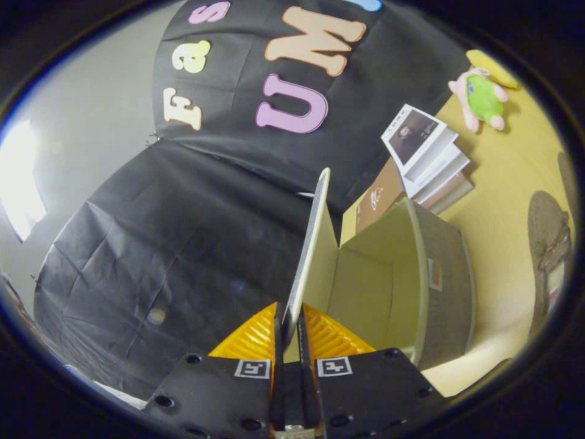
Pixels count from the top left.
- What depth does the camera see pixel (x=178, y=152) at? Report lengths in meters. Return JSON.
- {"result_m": 1.083}
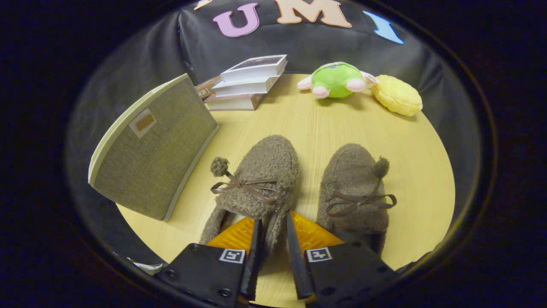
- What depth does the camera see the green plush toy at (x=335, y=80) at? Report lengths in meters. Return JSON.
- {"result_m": 0.261}
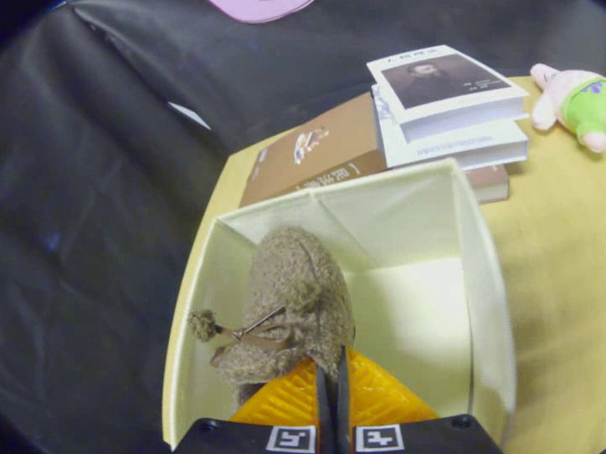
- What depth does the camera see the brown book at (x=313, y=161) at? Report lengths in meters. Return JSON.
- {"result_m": 0.380}
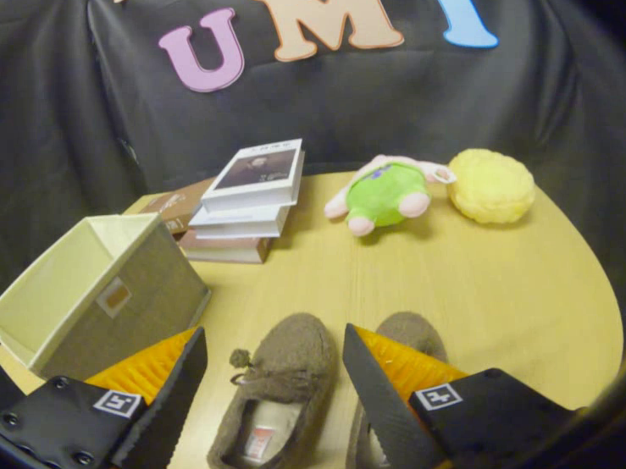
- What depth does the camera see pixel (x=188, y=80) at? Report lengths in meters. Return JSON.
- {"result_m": 0.739}
